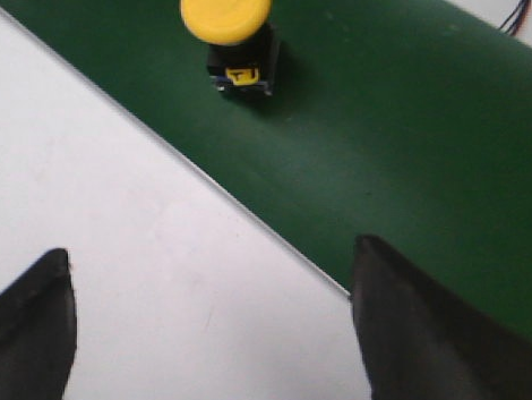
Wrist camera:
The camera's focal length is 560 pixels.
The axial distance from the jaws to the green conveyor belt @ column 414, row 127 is 15.6 cm.
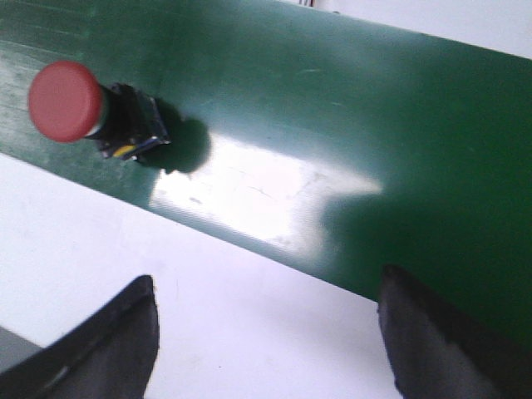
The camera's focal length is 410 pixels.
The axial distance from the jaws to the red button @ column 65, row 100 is 7.6 cm.
